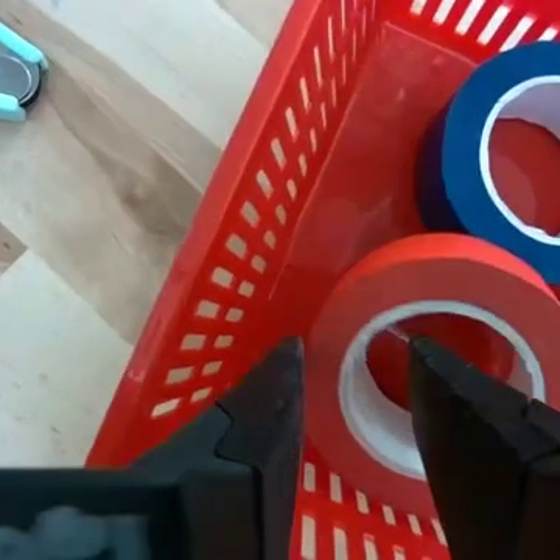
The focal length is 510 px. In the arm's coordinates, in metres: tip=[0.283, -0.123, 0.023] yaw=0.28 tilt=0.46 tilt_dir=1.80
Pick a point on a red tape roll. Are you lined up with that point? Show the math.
Red tape roll: pixel (453, 279)
Where the gripper would land: (368, 366)
Offset right in the image: about 0.017 m
Offset up in the image: about 0.019 m
Image right, in the arm's axes = (cos(yaw), sin(yaw)) = (cos(0.28), sin(0.28)) = (0.961, 0.276)
Image up, in the arm's axes = (-sin(yaw), cos(yaw)) = (-0.276, 0.961)
Move = offset right * image right + offset up * image up = 0.017 * (0.961, 0.276) + 0.019 * (-0.276, 0.961) = (0.011, 0.023) m
New position = tip + move = (0.283, -0.123) + (0.011, 0.023) = (0.294, -0.100) m
Distance to move = sqrt(0.011^2 + 0.023^2) = 0.025 m
Lined up (within 0.02 m)? 0.025 >= 0.02, so no
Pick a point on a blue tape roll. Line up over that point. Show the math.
Blue tape roll: pixel (554, 156)
Where the gripper would land: (368, 366)
Offset right in the image: about 0.060 m
Offset up in the image: about 0.059 m
Image right, in the arm's axes = (cos(yaw), sin(yaw)) = (cos(0.28), sin(0.28)) = (0.961, 0.276)
Image up, in the arm's axes = (-sin(yaw), cos(yaw)) = (-0.276, 0.961)
Move = offset right * image right + offset up * image up = 0.060 * (0.961, 0.276) + 0.059 * (-0.276, 0.961) = (0.041, 0.073) m
New position = tip + move = (0.283, -0.123) + (0.041, 0.073) = (0.324, -0.050) m
Distance to move = sqrt(0.041^2 + 0.073^2) = 0.084 m
Lined up to begin with (within 0.02 m)? 0.084 >= 0.02, so no
